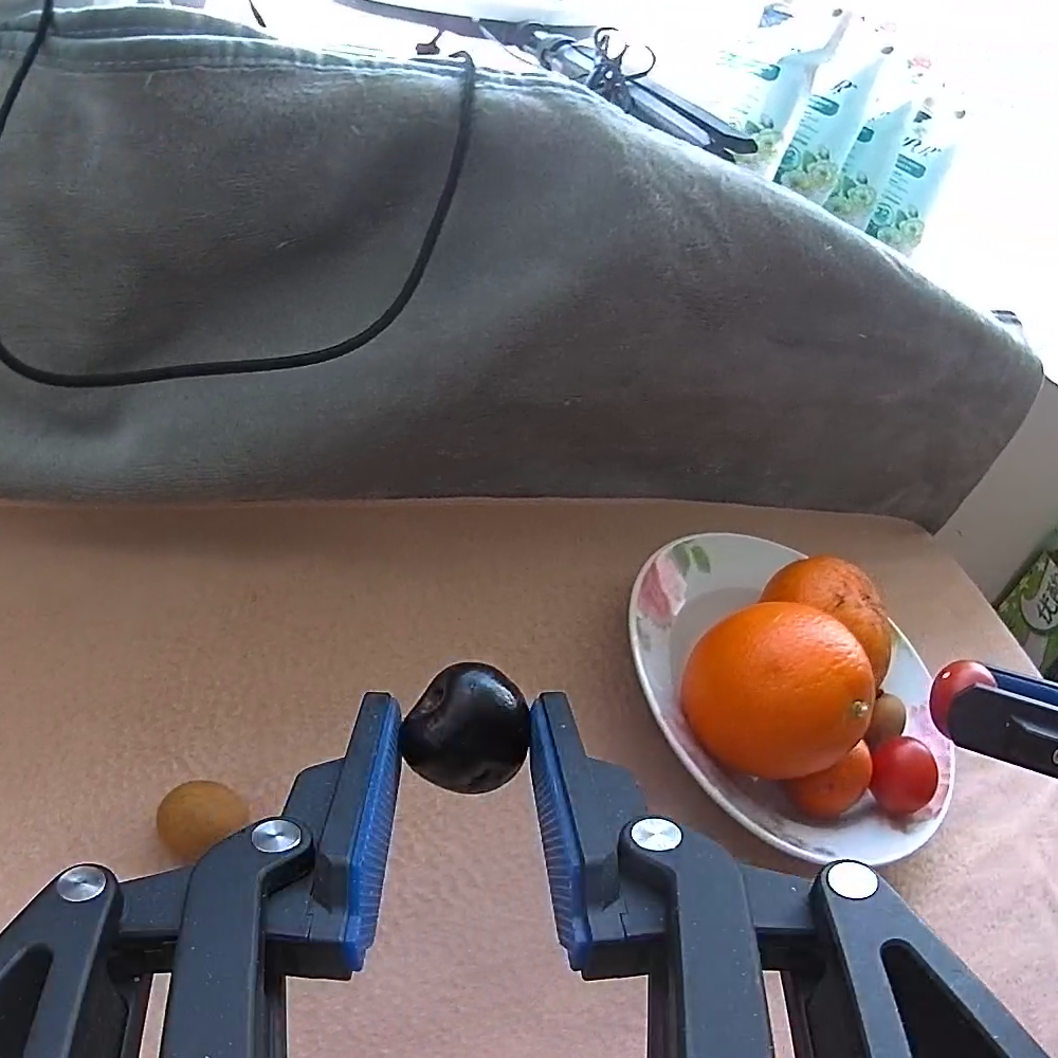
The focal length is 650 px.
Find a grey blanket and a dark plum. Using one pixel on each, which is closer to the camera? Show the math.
Grey blanket: pixel (289, 263), depth ≈ 20.6 cm
Dark plum: pixel (467, 728), depth ≈ 11.3 cm
Depths: 11.3 < 20.6
Answer: dark plum
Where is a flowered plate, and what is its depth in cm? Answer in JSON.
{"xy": [653, 613], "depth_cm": 26.4}
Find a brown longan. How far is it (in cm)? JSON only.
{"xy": [200, 814], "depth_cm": 16.0}
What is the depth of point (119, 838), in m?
0.162
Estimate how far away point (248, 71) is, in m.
0.154
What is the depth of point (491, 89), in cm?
19.3
